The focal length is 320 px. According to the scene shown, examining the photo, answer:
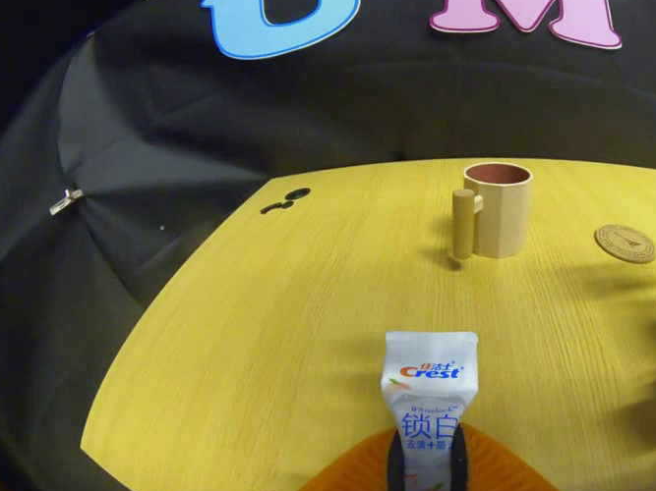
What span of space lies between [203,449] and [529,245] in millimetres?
431

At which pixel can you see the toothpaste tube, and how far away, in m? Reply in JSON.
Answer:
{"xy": [430, 393], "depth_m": 0.118}

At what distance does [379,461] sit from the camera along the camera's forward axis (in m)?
0.090

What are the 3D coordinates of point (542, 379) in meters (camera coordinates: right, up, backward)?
(0.158, -0.115, -0.177)

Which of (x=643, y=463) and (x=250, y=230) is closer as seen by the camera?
(x=643, y=463)

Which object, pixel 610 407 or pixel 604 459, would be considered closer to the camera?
pixel 604 459

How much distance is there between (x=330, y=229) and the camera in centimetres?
46.7

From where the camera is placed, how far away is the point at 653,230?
0.898 ft

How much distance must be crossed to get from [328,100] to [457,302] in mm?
509

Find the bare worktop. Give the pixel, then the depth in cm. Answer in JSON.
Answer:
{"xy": [275, 324], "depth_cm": 32.0}

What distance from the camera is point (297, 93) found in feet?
1.875

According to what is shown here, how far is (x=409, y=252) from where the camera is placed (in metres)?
0.366

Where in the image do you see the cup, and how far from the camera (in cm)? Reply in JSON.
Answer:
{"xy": [496, 209], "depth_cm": 29.3}

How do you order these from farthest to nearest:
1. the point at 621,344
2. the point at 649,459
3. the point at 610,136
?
the point at 610,136
the point at 621,344
the point at 649,459

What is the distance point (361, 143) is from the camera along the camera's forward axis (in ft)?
2.090

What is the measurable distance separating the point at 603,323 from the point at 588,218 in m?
0.228

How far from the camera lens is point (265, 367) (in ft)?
0.895

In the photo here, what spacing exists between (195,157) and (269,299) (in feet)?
1.739

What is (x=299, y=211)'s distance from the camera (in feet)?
1.819

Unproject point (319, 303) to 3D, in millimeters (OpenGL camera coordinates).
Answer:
(-11, -69, -330)
